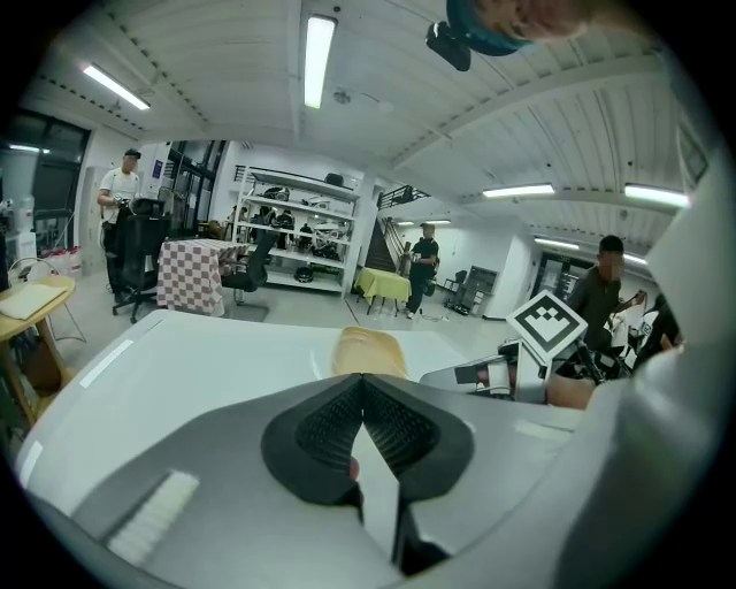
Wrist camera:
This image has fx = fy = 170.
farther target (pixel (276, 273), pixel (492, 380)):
pixel (276, 273)
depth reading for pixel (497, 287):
3.93 meters
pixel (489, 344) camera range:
2.69 meters
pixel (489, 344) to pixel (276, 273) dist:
4.15 meters
